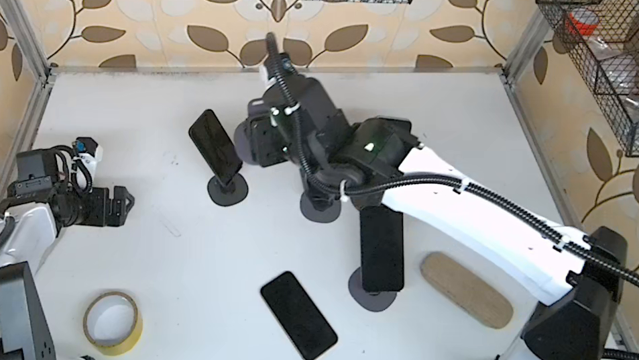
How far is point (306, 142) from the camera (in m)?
0.55
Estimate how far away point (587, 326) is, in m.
0.42
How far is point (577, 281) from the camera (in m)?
0.43
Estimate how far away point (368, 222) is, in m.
0.82
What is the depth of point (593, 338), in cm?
42.2
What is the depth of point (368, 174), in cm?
51.1
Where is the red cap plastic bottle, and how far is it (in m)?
(583, 21), 0.891 m
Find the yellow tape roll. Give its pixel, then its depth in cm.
(115, 350), 82.6 cm
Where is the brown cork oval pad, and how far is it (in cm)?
(449, 281), 85.4 cm
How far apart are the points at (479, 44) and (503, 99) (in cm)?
14.3
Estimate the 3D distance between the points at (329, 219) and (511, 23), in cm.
64.7
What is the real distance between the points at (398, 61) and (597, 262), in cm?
84.7
